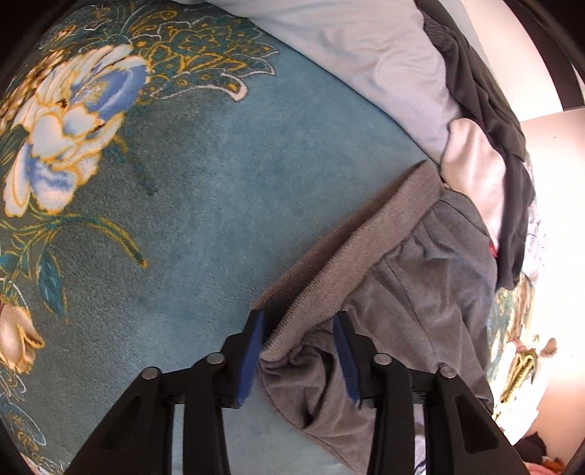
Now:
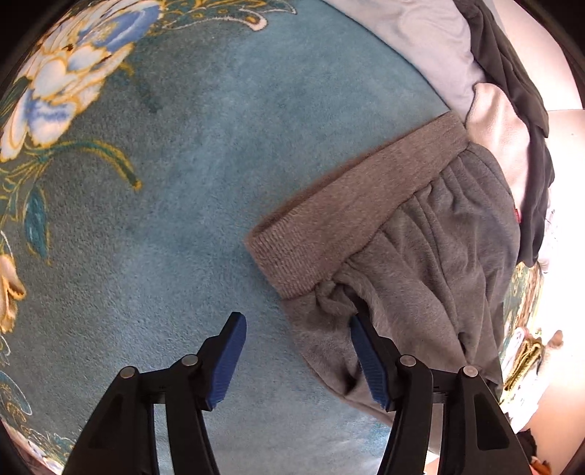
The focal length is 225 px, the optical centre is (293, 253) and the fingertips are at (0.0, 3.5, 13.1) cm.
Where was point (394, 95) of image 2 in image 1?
[368, 152]
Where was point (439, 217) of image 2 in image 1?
[410, 268]
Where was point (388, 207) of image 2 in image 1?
[358, 277]
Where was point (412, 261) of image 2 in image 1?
[381, 317]
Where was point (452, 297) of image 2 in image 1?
[426, 336]
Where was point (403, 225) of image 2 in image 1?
[371, 289]
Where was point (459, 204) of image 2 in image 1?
[429, 254]
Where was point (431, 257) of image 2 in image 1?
[401, 309]
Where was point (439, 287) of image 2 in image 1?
[411, 331]
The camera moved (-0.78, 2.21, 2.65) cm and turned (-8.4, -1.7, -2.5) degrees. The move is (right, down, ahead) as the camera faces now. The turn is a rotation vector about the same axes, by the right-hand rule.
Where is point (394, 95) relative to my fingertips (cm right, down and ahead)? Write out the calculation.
Match in image 1: (368, 152)
Lens distortion: too large to triangulate
Estimated depth ≈ 15.6 cm
Right of the camera ≈ 9.4 cm
Down from the camera ≈ -14.8 cm
From the fingertips = (right, down, depth) − fingertips = (9.4, -14.8, 15.6) − (0.0, 3.5, 13.1) = (9.4, -18.3, 2.5) cm
Between the fingers? no
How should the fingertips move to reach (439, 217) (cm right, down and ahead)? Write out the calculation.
Match in image 1: (410, 268)
Lens distortion: too large to triangulate
Estimated depth ≈ 15.7 cm
Right of the camera ≈ 12.1 cm
Down from the camera ≈ -3.0 cm
From the fingertips = (right, down, depth) − fingertips = (12.1, -3.0, 15.7) − (0.0, 3.5, 13.1) = (12.1, -6.5, 2.6) cm
Between the fingers? no
